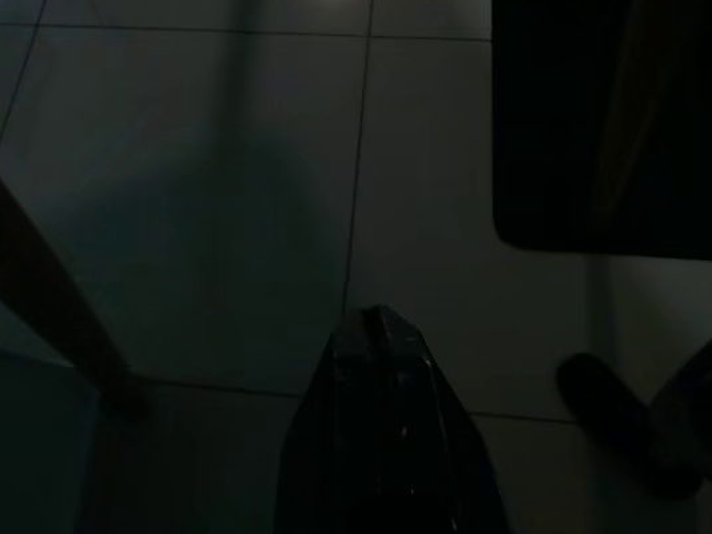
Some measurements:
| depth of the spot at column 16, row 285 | 38.8 cm. |
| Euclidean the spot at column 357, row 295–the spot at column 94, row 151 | 47.7 cm. |
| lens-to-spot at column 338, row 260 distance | 75.2 cm. |
